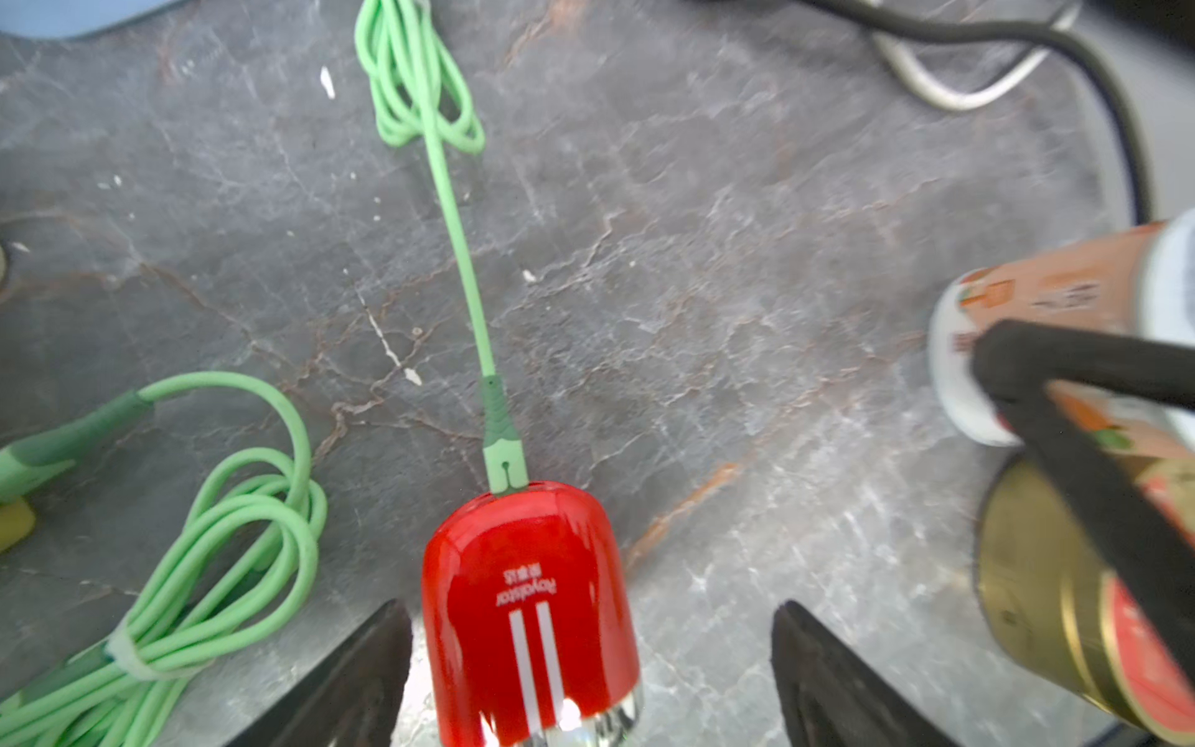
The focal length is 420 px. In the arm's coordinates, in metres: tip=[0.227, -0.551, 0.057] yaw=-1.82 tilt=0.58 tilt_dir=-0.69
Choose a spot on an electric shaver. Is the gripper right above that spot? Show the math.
Electric shaver: pixel (526, 614)
Where the gripper would land: (578, 587)
Error right in the picture ~ -0.013 m
Error up in the picture ~ -0.004 m
Picture right, in the arm's axes = (cos(yaw), sin(yaw)) = (cos(-1.82), sin(-1.82)) = (-0.247, -0.969)
Picture up, in the arm's axes = (-sin(yaw), cos(yaw)) = (0.969, -0.247)
Move = error right * picture right + error up * picture up = -0.013 * (-0.247, -0.969) + (-0.004) * (0.969, -0.247) = (-0.001, 0.014) m
Target = tip + move = (0.227, -0.551) + (-0.001, 0.014) = (0.226, -0.537) m
Distance to move = sqrt((-0.001)**2 + 0.014**2) = 0.014 m
Lined up (within 0.02 m)? 0.014 < 0.02, so yes
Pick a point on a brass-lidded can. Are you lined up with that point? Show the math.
Brass-lidded can: pixel (1047, 582)
Where the gripper would land: (578, 587)
Error right in the picture ~ 0.183 m
Error up in the picture ~ -0.021 m
Picture right, in the arm's axes = (cos(yaw), sin(yaw)) = (cos(-1.82), sin(-1.82)) = (-0.247, -0.969)
Picture up, in the arm's axes = (-sin(yaw), cos(yaw)) = (0.969, -0.247)
Move = error right * picture right + error up * picture up = 0.183 * (-0.247, -0.969) + (-0.021) * (0.969, -0.247) = (-0.066, -0.172) m
Target = tip + move = (0.227, -0.551) + (-0.066, -0.172) = (0.161, -0.723) m
Distance to move = sqrt((-0.066)**2 + (-0.172)**2) = 0.184 m
Lined up (within 0.02 m)? 0.184 >= 0.02, so no
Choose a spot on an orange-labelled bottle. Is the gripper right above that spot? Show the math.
Orange-labelled bottle: pixel (1047, 304)
Where the gripper would land: (578, 587)
Error right in the picture ~ 0.163 m
Error up in the picture ~ 0.076 m
Picture right, in the arm's axes = (cos(yaw), sin(yaw)) = (cos(-1.82), sin(-1.82)) = (-0.247, -0.969)
Picture up, in the arm's axes = (-sin(yaw), cos(yaw)) = (0.969, -0.247)
Move = error right * picture right + error up * picture up = 0.163 * (-0.247, -0.969) + 0.076 * (0.969, -0.247) = (0.033, -0.177) m
Target = tip + move = (0.227, -0.551) + (0.033, -0.177) = (0.260, -0.728) m
Distance to move = sqrt(0.033**2 + (-0.177)**2) = 0.180 m
Lined up (within 0.02 m)? 0.180 >= 0.02, so no
